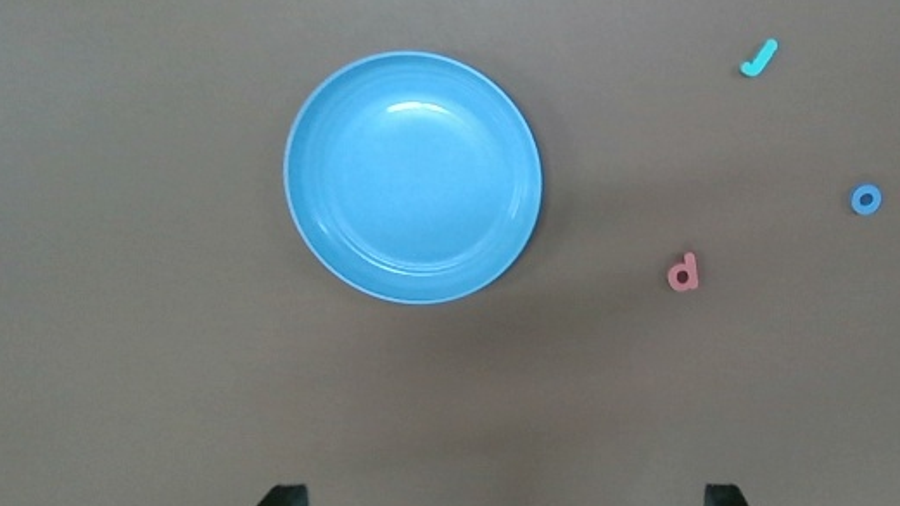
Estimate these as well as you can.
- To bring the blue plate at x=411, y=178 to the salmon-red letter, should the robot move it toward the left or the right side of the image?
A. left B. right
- B. right
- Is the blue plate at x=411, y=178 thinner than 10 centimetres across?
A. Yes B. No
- B. No
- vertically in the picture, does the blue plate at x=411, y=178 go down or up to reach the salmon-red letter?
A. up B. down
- B. down
